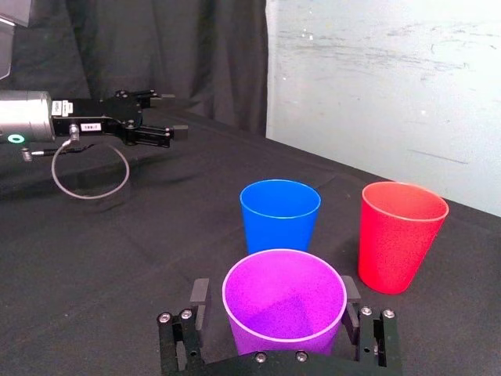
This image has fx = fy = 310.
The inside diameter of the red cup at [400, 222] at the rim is 62 mm.
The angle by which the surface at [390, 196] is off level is 85 degrees.
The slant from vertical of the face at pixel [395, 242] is 10 degrees.
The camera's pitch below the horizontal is 27 degrees.
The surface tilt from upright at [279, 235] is 8 degrees.
